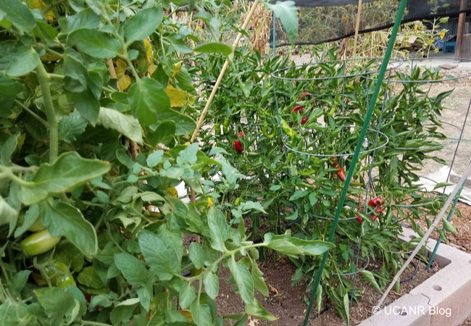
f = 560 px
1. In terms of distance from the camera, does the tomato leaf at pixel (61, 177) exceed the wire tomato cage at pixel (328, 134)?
Nope.
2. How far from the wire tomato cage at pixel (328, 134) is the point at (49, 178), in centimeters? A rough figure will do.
I'd say 118 centimeters.
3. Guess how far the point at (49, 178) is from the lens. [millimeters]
702 millimeters from the camera.
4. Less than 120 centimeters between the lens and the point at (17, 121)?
Yep.
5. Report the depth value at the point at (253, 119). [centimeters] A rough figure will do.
Its depth is about 201 centimeters.
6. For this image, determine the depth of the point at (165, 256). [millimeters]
Around 893 millimeters.
